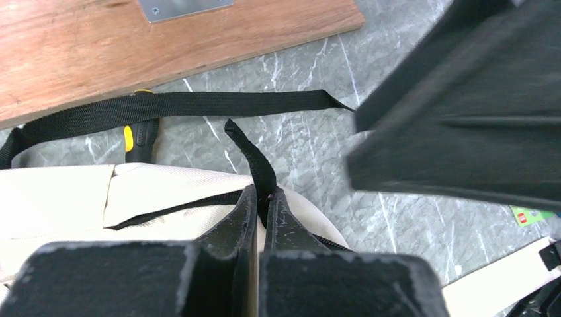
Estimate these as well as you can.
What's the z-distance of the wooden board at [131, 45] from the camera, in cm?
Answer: Approximately 28.8 cm.
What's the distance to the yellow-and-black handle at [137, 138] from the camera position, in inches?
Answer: Depth: 9.9 in.
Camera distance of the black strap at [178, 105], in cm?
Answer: That's 26.6 cm.
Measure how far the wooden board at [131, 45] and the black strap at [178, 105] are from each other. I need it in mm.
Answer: roughly 89 mm
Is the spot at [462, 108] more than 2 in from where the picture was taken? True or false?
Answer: True
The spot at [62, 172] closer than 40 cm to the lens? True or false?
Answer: True
